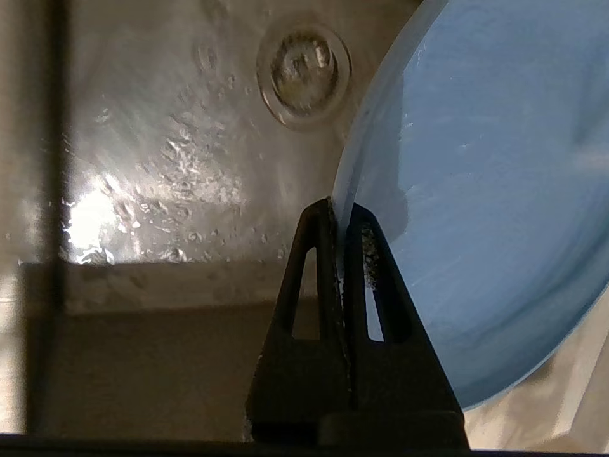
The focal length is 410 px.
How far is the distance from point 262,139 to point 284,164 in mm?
37

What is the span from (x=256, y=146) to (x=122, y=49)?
149 millimetres

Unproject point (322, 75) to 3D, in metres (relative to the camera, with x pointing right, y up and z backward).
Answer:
(0.018, 0.164, -0.446)

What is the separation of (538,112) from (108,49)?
12.59 inches

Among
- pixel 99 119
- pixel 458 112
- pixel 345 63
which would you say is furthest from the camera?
pixel 345 63

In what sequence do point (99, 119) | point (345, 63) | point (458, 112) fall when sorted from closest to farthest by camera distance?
1. point (458, 112)
2. point (99, 119)
3. point (345, 63)

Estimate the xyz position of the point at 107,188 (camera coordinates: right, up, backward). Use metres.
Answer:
(-0.180, 0.037, -0.369)

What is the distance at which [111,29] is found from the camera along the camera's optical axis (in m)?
0.333

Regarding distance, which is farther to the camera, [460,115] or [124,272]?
[124,272]

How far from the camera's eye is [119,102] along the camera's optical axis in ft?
1.144

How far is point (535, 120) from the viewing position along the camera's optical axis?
0.174 m

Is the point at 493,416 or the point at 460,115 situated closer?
the point at 460,115

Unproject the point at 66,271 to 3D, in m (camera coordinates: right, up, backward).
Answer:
(-0.222, -0.040, -0.373)

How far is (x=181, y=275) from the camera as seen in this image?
0.433m

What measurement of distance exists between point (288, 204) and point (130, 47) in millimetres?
217

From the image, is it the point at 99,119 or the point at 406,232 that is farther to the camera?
the point at 99,119

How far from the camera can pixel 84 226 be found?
369 millimetres

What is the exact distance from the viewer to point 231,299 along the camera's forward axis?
0.466m

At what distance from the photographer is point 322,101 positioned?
0.450 metres

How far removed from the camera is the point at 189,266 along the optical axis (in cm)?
43.3

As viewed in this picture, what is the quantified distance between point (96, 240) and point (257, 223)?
0.162 metres

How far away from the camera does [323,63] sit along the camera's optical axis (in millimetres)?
443

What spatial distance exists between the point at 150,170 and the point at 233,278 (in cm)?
15.2
